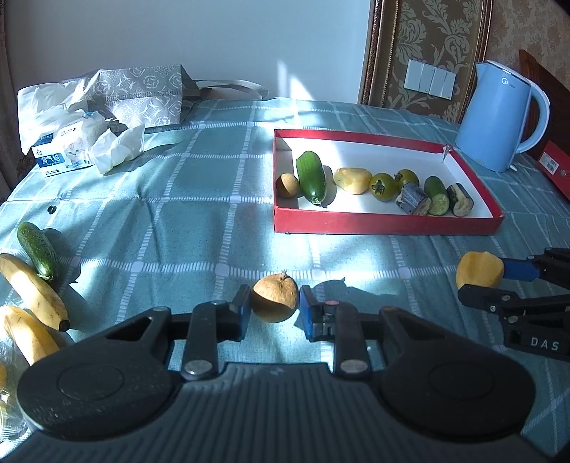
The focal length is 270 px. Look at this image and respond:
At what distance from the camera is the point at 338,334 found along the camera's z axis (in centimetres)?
7.6

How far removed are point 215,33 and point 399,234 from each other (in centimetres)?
68.1

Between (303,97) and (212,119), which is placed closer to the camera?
(212,119)

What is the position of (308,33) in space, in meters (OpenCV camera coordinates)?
(0.087, -0.519, 0.577)

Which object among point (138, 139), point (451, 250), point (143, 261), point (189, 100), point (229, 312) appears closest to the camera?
point (229, 312)

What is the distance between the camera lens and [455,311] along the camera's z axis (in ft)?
0.681

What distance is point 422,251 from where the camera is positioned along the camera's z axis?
26.0 centimetres

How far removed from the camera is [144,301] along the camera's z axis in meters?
0.207

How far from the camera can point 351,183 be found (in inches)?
12.12

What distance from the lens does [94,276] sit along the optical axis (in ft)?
0.720

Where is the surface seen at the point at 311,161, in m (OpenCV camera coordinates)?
(0.042, -0.078, 0.312)

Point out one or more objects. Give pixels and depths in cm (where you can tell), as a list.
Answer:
- dry stem (284, 274)
- teal checked tablecloth (200, 199): 30.9 cm
- small dark green cucumber (37, 249)
- pale blue plastic kettle (502, 114)
- white floor (368, 204): 30.7 cm

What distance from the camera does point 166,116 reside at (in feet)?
1.408

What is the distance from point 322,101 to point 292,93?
0.568 feet

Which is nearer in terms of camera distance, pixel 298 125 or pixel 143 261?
pixel 143 261

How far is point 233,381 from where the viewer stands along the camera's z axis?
0.055 m

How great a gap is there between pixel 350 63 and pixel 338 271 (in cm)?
64.7

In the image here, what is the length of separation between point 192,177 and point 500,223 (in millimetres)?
423
